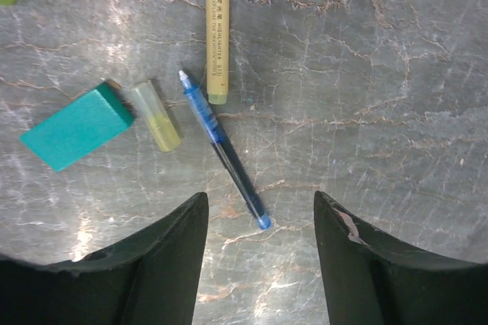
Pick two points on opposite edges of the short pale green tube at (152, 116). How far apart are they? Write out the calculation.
True size ≈ 3.9 cm
Endpoints: (136, 84), (170, 150)
Apparent size = √((170 − 136)² + (150 − 84)²) = 74 px
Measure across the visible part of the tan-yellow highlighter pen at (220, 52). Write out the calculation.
True size ≈ 1.1 cm
Endpoints: (206, 52), (228, 52)
Apparent size = 228 − 206 = 22 px
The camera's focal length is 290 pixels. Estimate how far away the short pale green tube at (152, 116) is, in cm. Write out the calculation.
Depth = focal length × true size / apparent size = 290 × 3.9 / 74 = 15.3 cm
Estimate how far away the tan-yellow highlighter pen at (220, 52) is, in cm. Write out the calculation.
Depth = focal length × true size / apparent size = 290 × 1.1 / 22 = 14.5 cm
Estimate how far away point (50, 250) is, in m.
0.196
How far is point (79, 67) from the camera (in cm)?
14.7
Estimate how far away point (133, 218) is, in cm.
19.6
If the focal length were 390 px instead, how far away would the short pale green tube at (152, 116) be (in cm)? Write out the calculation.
Depth = focal length × true size / apparent size = 390 × 3.9 / 74 = 20.6 cm
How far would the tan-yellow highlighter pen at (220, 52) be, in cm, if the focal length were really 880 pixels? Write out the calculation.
Depth = focal length × true size / apparent size = 880 × 1.1 / 22 = 44.0 cm
